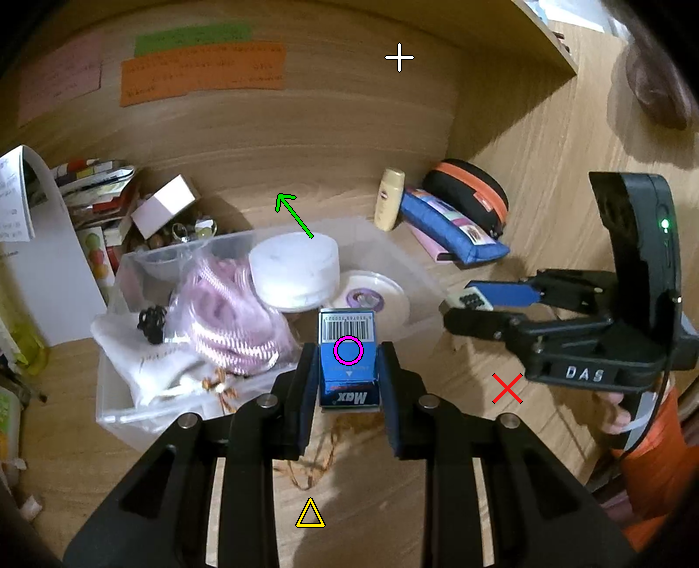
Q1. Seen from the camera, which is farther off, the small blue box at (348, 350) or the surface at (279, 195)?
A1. The surface at (279, 195).

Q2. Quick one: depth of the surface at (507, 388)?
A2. 21.9 centimeters.

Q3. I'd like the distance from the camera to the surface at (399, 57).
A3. 28.8 centimeters.

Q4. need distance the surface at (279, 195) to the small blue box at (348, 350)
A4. 30.2 centimeters.

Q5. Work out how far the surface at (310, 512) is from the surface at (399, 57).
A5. 51.9 centimeters.

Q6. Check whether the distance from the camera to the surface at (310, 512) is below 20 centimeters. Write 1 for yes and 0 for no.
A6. 1

